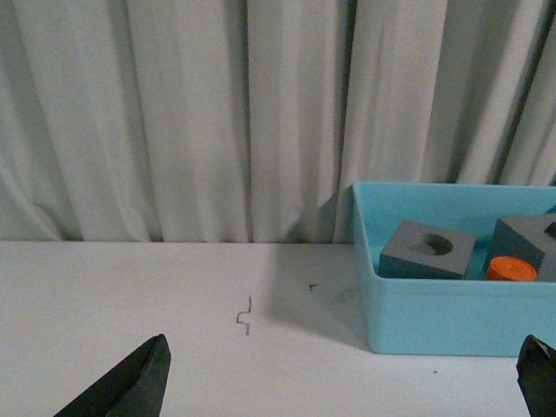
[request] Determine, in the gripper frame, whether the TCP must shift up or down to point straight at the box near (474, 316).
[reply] The gripper should go down.
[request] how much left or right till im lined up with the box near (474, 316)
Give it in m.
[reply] 0.169 meters right, approximately.
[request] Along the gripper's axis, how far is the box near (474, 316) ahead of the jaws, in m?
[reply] 0.258 meters more.
